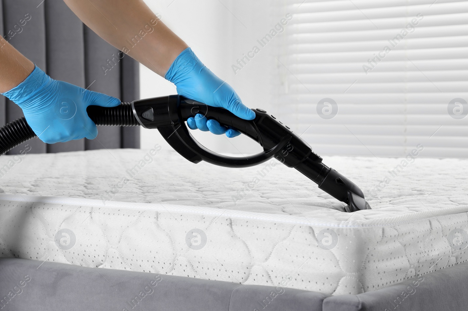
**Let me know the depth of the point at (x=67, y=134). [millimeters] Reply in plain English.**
Somewhere near 1066 millimeters.

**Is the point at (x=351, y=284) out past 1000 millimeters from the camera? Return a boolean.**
False

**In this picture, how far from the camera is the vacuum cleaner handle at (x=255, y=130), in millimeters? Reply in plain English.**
Depth: 973 millimeters.

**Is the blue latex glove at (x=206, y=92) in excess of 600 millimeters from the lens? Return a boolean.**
True

